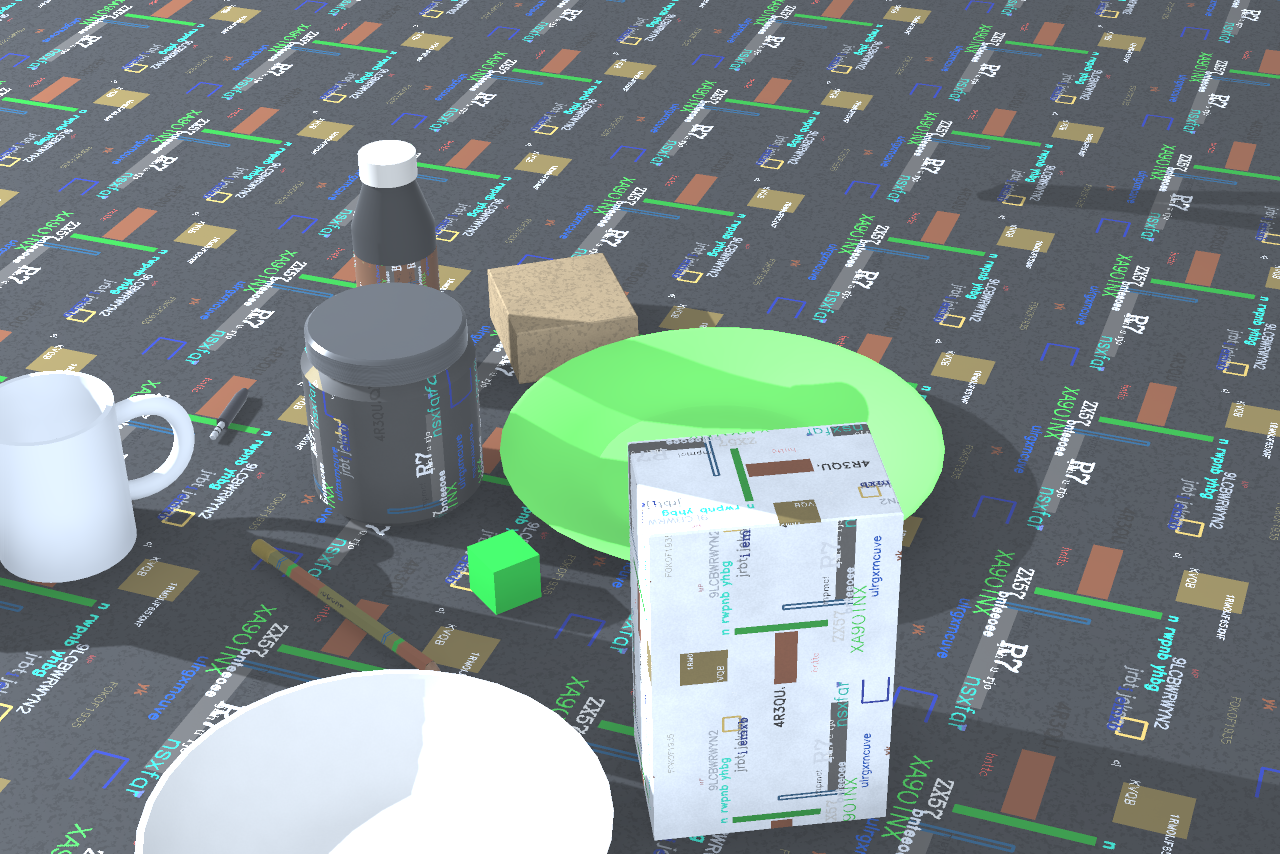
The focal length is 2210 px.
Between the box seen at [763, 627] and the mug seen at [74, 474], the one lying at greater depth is the mug.
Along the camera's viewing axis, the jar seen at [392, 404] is 1046 millimeters out.
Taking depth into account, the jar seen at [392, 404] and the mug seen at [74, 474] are 151 millimeters apart.
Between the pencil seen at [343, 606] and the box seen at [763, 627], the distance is 257 millimeters.
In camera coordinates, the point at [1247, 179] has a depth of 1394 millimeters.
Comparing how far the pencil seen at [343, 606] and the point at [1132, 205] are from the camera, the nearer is the pencil seen at [343, 606].
